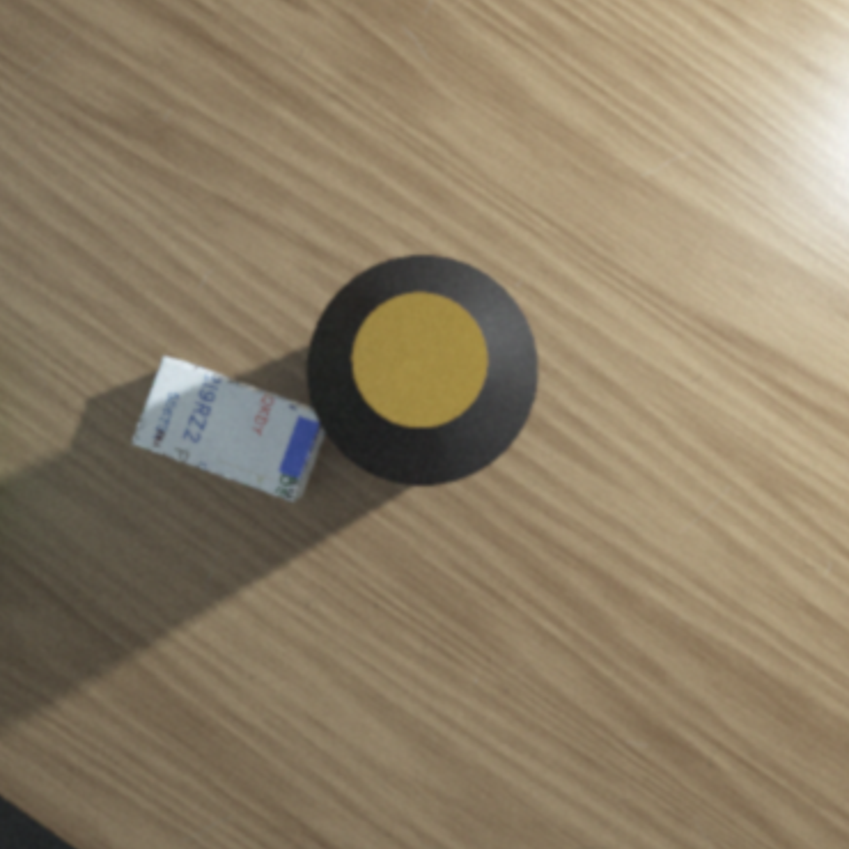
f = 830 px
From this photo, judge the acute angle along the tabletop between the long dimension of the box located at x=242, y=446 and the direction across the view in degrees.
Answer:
~20°
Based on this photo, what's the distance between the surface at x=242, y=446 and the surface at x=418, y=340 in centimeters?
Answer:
~13.3 cm
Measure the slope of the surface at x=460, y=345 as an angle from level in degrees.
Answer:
~0°
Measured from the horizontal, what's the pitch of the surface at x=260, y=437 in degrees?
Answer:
~0°
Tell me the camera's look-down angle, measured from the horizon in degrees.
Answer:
~89°
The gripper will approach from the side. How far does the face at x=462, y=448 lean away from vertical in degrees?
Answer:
~35°
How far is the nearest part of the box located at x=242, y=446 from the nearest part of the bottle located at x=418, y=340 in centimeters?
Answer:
~0.7 cm
